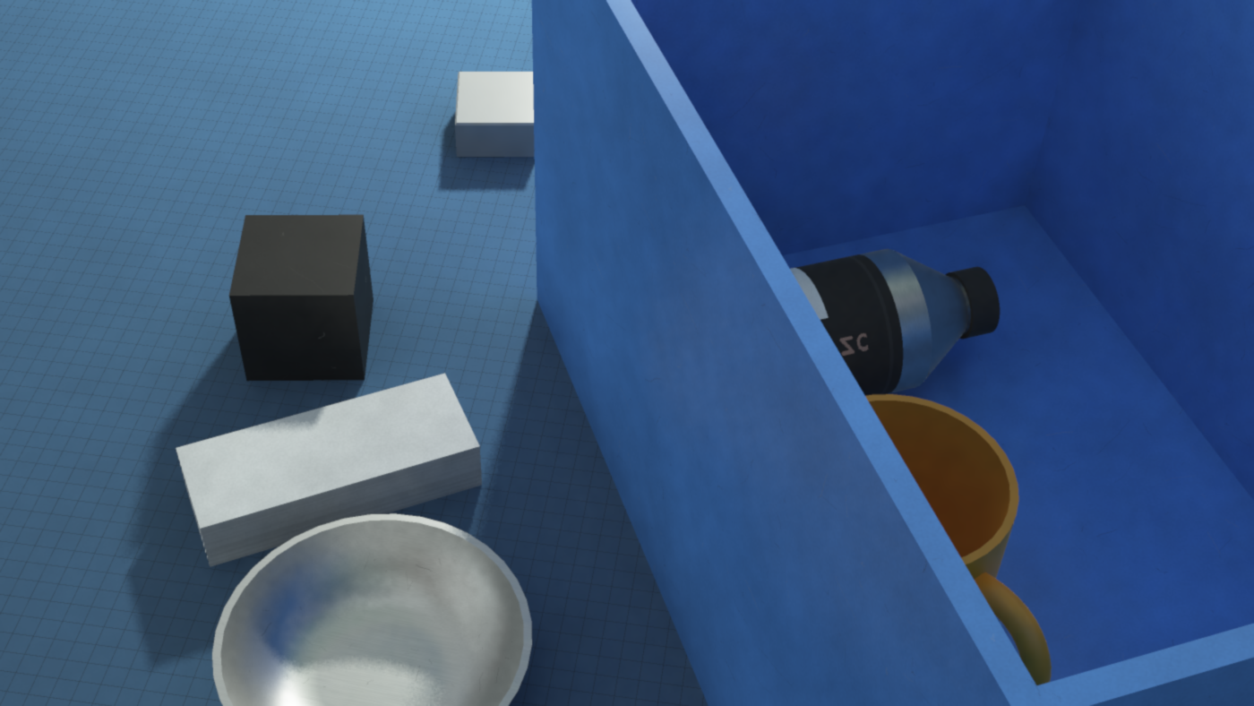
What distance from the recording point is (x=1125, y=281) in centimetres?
72.3

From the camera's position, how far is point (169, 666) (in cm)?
59.7

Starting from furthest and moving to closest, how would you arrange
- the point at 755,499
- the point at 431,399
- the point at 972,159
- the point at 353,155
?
the point at 353,155
the point at 972,159
the point at 431,399
the point at 755,499

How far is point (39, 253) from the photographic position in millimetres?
756

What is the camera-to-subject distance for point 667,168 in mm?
498

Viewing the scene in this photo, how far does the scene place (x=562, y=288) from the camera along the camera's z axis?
2.249ft

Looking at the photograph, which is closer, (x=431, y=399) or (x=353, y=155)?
(x=431, y=399)

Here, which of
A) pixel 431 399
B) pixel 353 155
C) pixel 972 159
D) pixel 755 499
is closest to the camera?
pixel 755 499

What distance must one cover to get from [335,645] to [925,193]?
1.173 feet

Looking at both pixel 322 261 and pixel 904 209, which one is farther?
pixel 904 209

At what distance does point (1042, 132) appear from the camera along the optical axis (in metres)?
0.763

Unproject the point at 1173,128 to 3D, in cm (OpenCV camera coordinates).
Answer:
(22.9, -9.4, 66.4)

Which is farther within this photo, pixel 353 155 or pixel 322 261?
pixel 353 155

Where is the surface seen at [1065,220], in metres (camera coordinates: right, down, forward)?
(0.211, -0.063, 0.762)

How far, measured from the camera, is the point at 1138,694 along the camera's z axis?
13.53 inches

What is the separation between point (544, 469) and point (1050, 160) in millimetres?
293

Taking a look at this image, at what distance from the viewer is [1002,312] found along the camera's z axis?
741mm

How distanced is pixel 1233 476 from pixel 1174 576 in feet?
0.216

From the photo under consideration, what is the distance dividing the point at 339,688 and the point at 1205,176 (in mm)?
400

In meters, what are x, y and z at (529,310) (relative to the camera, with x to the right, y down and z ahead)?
(-0.045, -0.020, 0.738)

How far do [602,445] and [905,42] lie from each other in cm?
22.1

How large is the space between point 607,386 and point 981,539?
15.9 cm

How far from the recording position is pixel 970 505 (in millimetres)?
590
